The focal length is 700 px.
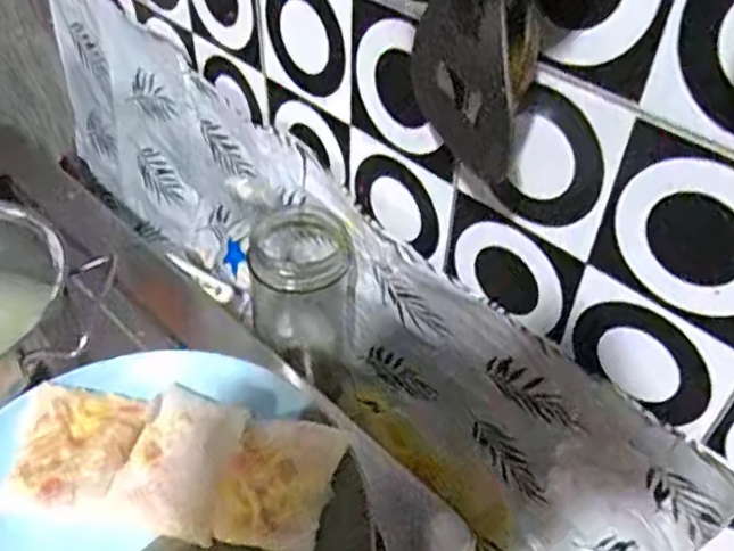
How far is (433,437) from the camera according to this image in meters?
0.62

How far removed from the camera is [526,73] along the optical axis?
366 mm

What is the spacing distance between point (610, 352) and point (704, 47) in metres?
0.19

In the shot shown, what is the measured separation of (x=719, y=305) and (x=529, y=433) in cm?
20.3

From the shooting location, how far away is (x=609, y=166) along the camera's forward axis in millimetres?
360

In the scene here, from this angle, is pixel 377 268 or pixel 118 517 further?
pixel 377 268

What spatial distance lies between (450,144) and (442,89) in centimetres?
3.8

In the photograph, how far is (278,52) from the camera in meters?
0.52

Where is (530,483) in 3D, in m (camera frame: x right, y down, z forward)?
(0.128, 0.163, 0.545)

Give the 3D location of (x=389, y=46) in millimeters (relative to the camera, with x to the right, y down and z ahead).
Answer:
(14, -143, 435)

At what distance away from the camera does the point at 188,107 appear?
0.65 meters

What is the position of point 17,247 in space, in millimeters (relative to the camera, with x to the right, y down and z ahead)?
(-291, -23, 581)

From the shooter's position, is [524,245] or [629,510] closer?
[524,245]

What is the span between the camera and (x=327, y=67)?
0.49m

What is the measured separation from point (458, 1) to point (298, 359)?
0.39 m

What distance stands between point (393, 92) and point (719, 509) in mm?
315

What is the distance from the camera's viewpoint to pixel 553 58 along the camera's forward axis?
348 millimetres

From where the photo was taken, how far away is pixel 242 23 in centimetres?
54.1

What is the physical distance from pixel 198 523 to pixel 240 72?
34.8cm

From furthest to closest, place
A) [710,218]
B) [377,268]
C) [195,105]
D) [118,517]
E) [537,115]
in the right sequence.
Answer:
1. [195,105]
2. [377,268]
3. [118,517]
4. [537,115]
5. [710,218]

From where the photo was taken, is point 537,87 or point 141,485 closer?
point 537,87

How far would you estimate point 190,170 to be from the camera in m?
0.73

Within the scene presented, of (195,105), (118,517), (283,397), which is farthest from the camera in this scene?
(195,105)
